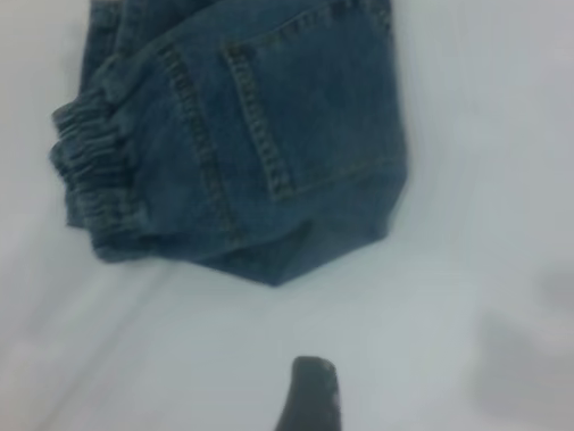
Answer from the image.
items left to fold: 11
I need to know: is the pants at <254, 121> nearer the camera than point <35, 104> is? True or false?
true
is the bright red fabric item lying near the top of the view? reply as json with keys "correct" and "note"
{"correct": false, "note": "the fabric item near the top is blue, not bright red"}
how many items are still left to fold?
there are 11 items left to fold.
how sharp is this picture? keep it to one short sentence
it's pretty soft and blurry overall.
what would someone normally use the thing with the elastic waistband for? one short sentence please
it's clothing, normally worn on the lower body.
